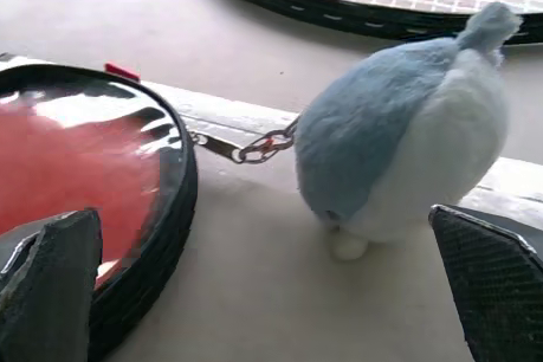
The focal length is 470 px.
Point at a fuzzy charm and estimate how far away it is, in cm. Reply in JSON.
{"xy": [401, 136], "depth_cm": 14.0}
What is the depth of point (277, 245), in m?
0.178
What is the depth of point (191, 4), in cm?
33.2
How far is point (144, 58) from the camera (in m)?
0.283
